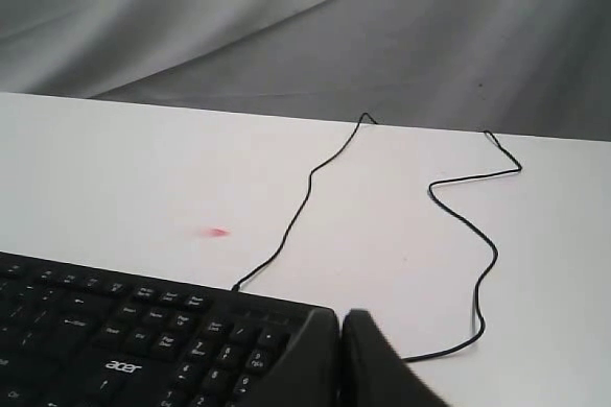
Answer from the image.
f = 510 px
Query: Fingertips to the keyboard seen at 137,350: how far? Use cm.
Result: 24.0
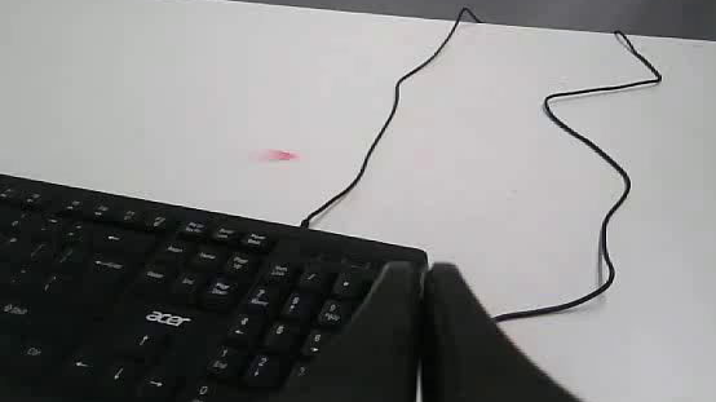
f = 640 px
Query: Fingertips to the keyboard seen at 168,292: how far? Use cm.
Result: 24.5
